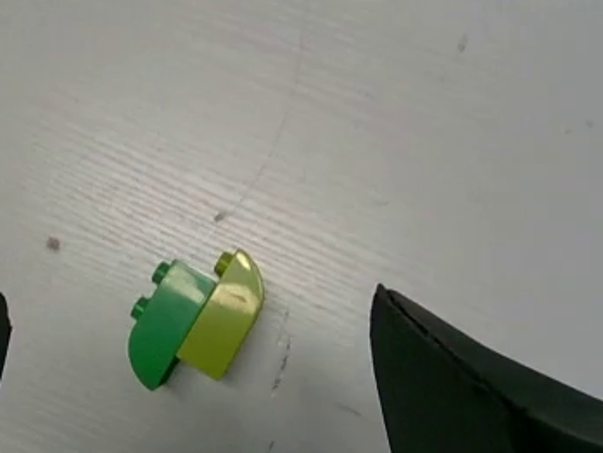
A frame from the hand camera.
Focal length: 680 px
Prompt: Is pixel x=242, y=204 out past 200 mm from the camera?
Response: yes

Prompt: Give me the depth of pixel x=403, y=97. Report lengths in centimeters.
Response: 30.4 cm

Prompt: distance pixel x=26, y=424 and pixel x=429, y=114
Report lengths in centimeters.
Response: 21.8 cm

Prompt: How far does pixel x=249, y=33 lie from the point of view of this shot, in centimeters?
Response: 30.4 cm

